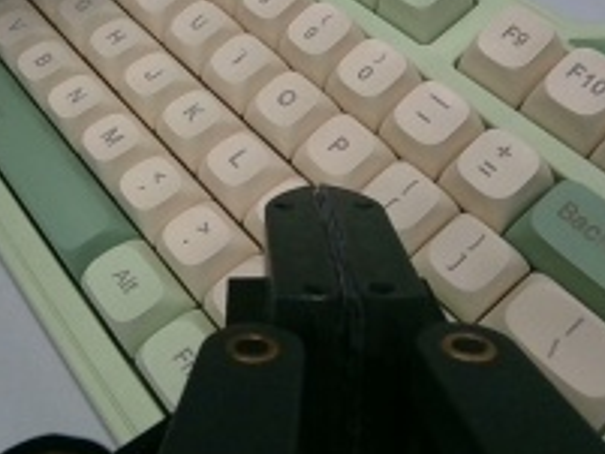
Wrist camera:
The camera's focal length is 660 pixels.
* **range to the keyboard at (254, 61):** 6.5 inches
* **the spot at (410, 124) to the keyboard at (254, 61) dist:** 1.8 inches
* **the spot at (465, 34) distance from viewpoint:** 6.4 inches
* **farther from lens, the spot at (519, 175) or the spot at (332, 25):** the spot at (332, 25)
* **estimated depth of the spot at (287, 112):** 6.1 inches
